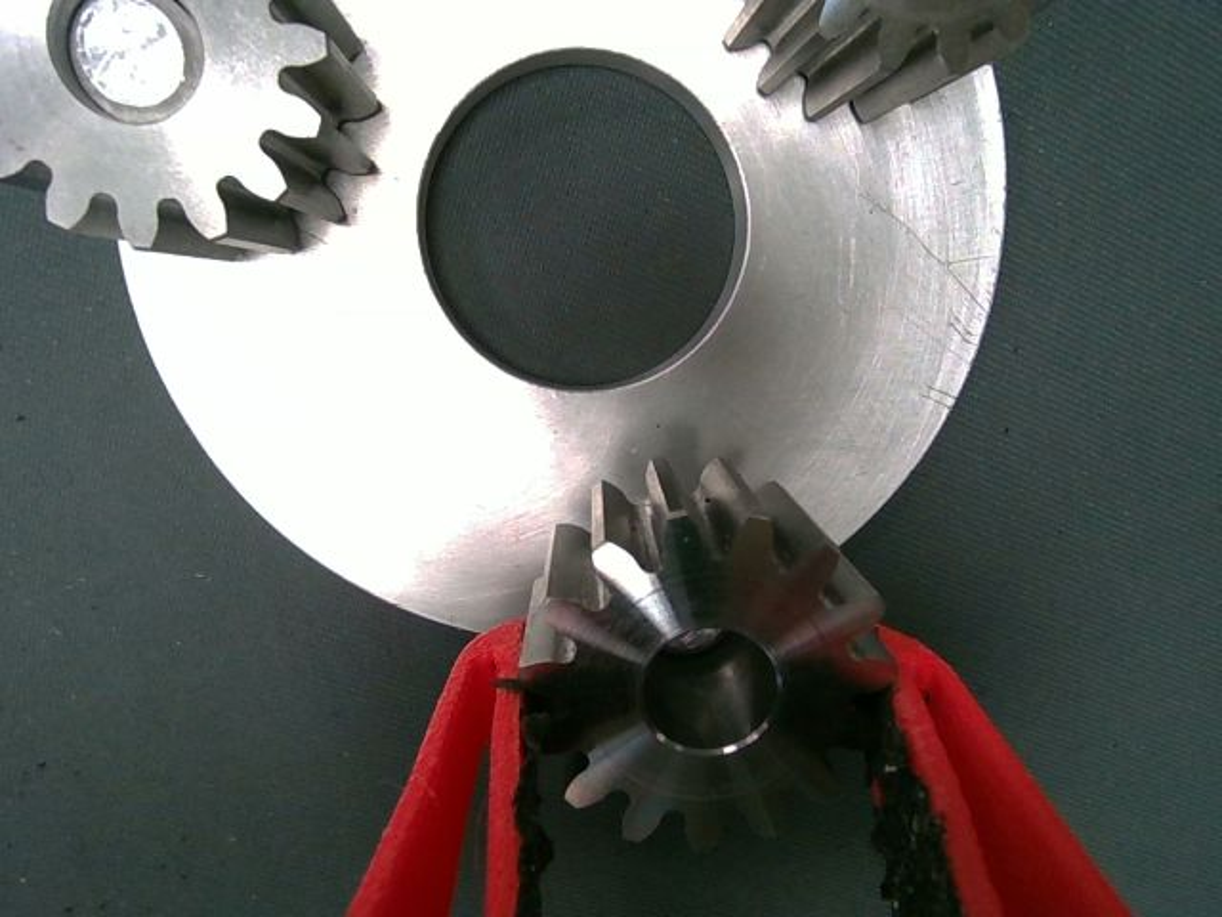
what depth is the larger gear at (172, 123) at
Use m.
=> About 0.084 m.
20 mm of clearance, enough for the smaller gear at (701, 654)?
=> No
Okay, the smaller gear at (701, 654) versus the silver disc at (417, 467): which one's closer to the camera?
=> It looks like the smaller gear is nearer.
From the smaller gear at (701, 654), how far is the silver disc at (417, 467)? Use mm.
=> I'd say 61 mm.
